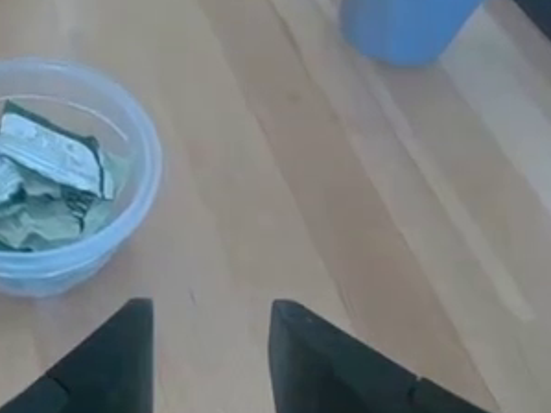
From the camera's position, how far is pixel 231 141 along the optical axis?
328 mm

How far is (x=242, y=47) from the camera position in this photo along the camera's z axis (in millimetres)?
380

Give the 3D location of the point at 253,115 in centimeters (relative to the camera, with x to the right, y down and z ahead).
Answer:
(-1.4, -5.1, 34.5)

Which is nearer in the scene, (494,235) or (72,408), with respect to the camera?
(72,408)

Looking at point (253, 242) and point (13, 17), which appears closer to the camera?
point (253, 242)

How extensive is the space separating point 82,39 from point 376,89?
18.1 cm

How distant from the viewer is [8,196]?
0.213 m

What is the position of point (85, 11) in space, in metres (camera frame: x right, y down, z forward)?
(-0.118, -0.121, 0.363)

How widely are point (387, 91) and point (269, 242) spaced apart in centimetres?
14.7

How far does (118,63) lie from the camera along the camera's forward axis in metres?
0.342

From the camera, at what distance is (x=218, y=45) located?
14.78 inches

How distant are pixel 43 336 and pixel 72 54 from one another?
0.587ft

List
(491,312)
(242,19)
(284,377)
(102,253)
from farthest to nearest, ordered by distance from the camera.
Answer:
(242,19)
(491,312)
(102,253)
(284,377)

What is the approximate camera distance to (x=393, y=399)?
7.1cm

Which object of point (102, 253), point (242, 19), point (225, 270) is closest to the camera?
point (102, 253)

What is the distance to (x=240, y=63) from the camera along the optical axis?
1.213 feet

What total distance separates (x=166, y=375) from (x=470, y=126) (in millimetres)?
247

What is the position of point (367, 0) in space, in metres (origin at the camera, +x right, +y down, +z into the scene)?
(0.053, -0.124, 0.386)

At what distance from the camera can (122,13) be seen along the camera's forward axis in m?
0.371

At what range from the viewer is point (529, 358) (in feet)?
0.966

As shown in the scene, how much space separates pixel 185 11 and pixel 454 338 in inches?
9.89

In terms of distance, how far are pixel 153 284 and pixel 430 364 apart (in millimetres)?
126

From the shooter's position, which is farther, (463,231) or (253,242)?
(463,231)
